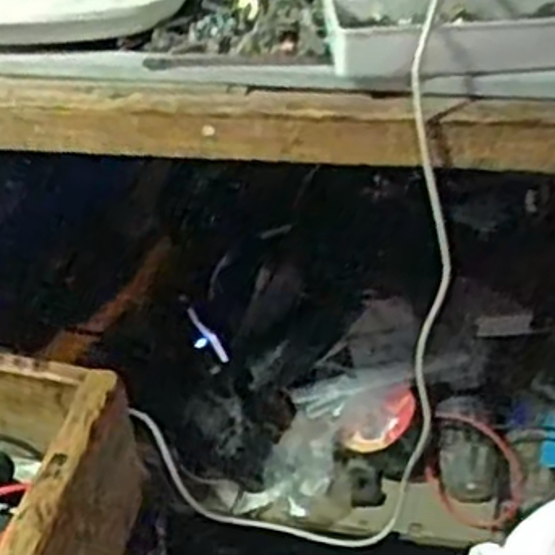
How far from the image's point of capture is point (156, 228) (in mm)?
940

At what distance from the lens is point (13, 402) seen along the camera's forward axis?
1.880 feet

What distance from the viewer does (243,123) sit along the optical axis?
0.579 metres

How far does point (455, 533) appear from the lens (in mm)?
830

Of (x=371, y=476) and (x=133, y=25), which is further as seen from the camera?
(x=371, y=476)

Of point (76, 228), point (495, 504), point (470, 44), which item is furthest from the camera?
point (76, 228)

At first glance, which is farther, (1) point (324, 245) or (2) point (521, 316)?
(1) point (324, 245)

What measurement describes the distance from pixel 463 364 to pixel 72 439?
426mm

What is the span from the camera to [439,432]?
0.845 metres

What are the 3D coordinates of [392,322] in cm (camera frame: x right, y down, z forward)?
(9.8, 4.0, 91.2)

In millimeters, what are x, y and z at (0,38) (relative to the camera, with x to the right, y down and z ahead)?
(-156, -135, 593)

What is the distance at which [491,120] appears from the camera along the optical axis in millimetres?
562

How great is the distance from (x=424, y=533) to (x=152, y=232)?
352mm

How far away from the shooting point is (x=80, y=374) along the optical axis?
549 mm

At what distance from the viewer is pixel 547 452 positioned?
815 mm

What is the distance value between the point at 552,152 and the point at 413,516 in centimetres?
37.7

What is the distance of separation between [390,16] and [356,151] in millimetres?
72

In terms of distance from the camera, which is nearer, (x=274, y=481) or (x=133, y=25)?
(x=133, y=25)

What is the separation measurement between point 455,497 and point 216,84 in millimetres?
416

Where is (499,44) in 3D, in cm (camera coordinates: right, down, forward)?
(11.2, -11.8, 55.7)

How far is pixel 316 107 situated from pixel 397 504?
15.22 inches

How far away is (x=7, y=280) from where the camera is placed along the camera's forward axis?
0.967 metres

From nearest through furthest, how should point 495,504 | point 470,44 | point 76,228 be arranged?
1. point 470,44
2. point 495,504
3. point 76,228
